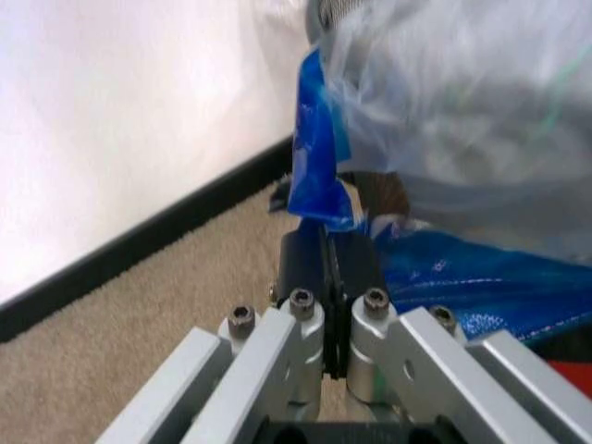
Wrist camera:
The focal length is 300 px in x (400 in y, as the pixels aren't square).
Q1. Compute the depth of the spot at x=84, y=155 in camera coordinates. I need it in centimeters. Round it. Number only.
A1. 40

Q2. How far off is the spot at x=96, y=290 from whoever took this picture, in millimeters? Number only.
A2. 490

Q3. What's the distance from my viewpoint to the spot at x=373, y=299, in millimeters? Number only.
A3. 87

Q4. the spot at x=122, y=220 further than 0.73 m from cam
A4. no

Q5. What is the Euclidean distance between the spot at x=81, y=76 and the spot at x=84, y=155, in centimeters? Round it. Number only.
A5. 8

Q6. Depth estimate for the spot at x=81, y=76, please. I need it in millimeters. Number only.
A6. 357

